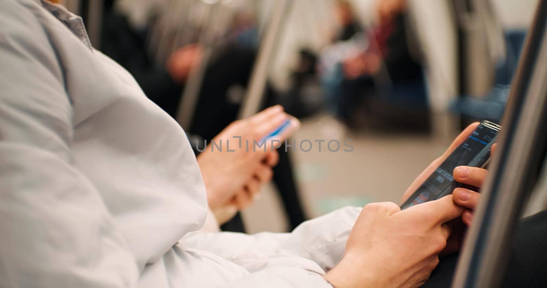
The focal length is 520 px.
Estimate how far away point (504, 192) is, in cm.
36.4
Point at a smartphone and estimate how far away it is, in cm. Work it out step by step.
Pixel: (455, 159)
Opposite edges: (401, 208), (499, 125)
Apparent size = sqrt((499 - 401)^2 + (208 - 125)^2) = 128 px
True size: about 12.5 cm
Distance = focal length * true size / apparent size = 520 * 12.5 / 128 = 50.8 cm
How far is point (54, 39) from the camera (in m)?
0.420
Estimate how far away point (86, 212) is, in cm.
40.0
